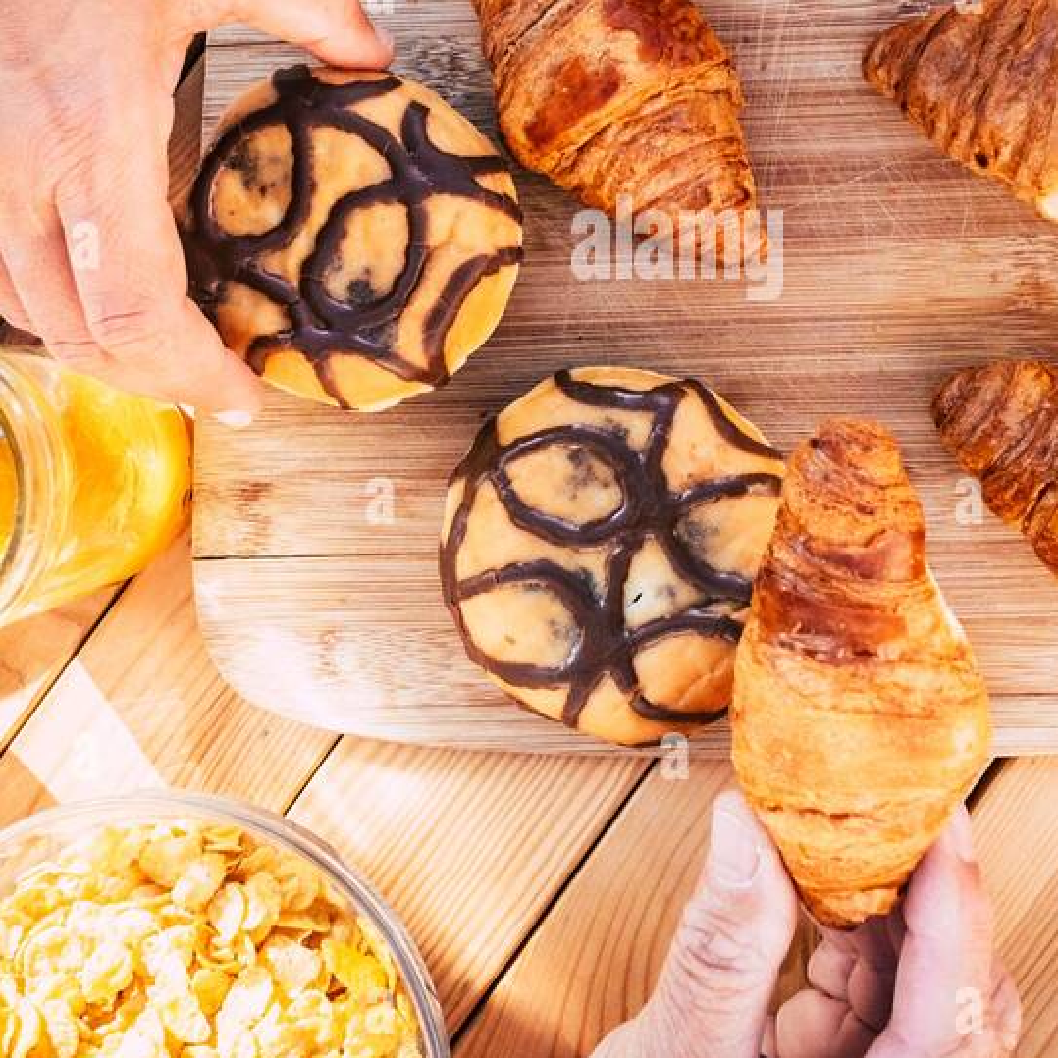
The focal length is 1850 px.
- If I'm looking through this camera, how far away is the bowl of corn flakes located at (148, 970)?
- Around 45.2 cm.
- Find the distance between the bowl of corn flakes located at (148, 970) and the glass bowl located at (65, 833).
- Around 4.6 cm.
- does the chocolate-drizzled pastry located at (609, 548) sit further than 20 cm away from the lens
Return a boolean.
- True
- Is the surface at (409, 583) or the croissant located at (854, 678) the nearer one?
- The croissant located at (854, 678).
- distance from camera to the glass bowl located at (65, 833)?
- Around 47.6 cm.
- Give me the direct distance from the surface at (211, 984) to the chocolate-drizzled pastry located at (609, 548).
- Around 14.4 cm.
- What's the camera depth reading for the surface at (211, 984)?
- Around 45.2 cm.
